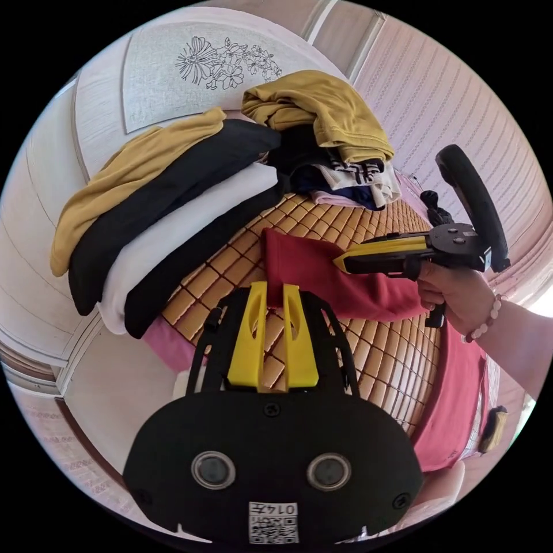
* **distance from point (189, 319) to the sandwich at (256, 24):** not found
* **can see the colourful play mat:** no
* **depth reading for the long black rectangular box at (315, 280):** long black rectangular box not found
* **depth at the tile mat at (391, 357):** 17.7 centimetres
